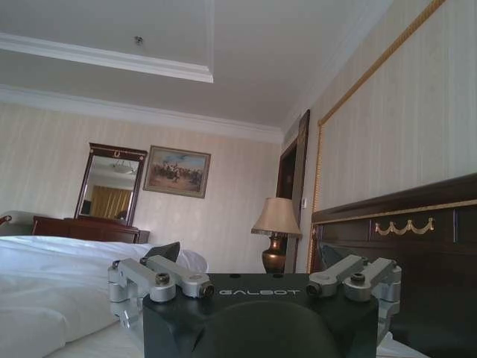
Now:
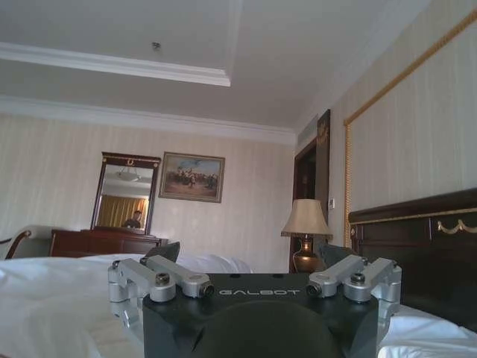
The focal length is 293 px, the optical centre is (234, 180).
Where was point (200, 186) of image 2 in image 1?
[184, 181]
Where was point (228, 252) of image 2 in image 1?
[208, 247]
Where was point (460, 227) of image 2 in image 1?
[391, 229]
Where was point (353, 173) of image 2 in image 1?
[322, 173]
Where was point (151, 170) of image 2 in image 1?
[137, 163]
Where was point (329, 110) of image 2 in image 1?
[309, 110]
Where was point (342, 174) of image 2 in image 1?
[314, 174]
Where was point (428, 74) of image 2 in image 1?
[384, 77]
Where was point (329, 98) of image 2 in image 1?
[309, 99]
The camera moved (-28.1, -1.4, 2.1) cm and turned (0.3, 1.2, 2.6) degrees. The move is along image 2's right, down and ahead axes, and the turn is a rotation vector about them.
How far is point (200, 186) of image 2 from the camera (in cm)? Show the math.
Match in image 1: (184, 181)
Lens distortion: small
With the camera's turn undone = (184, 181) rotated by (-0.3, -1.2, -2.6) degrees = (178, 185)
Parallax in x = 178 - 200 = -22 px
Pixels from centre = 178 - 234 = -56 px
Depth = (focal length × move right - pixels from centre × move ahead) / parallax = (293 × (-28.1) - (-56) × 2.1) / (-22) = (-8233.3 - (-117.6)) / (-22) = -8115.7 / (-22) = 368.9 cm
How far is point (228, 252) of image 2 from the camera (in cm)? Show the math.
Match in image 1: (208, 247)
Lens distortion: small
With the camera's turn undone = (208, 247) rotated by (-0.3, -1.2, -2.6) degrees = (205, 250)
Parallax in x = 205 - 228 = -23 px
Pixels from centre = 205 - 234 = -29 px
Depth = (focal length × move right - pixels from centre × move ahead) / parallax = (293 × (-28.1) - (-29) × 2.1) / (-23) = (-8233.3 - (-60.9)) / (-23) = -8172.4 / (-23) = 355.3 cm
